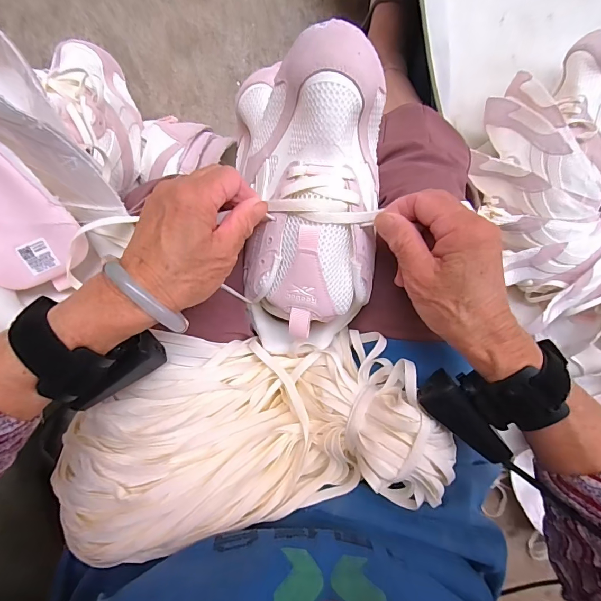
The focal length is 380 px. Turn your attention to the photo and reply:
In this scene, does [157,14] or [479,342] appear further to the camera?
[157,14]

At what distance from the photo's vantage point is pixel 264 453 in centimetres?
30.4

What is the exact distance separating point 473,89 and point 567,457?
66.6 centimetres

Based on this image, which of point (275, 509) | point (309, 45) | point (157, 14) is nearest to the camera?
point (309, 45)

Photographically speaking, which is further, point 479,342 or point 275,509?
point 275,509

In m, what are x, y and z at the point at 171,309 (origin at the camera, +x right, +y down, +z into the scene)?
(-0.080, 0.006, 0.236)

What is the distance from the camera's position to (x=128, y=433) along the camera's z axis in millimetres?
291

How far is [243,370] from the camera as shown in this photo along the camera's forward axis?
0.33m

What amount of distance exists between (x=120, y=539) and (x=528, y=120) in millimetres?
679

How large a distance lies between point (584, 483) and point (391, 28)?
1.898ft

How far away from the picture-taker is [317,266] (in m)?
0.28

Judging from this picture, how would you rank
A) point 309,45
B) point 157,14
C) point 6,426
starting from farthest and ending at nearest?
point 157,14 → point 309,45 → point 6,426

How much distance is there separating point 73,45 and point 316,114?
1.445 ft

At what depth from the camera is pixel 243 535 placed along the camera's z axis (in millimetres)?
269

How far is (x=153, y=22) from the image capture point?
65.2 centimetres

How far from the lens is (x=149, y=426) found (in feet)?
0.94

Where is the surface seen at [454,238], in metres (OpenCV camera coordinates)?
(0.095, -0.038, 0.236)

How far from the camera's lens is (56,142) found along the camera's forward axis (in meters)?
0.27

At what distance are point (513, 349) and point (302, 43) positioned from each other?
0.25m

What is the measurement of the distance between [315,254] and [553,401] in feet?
0.58

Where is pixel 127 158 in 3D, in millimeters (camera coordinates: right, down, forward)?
(-219, -180, 485)

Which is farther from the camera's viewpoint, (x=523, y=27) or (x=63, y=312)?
(x=523, y=27)

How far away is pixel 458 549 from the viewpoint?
33.0 centimetres
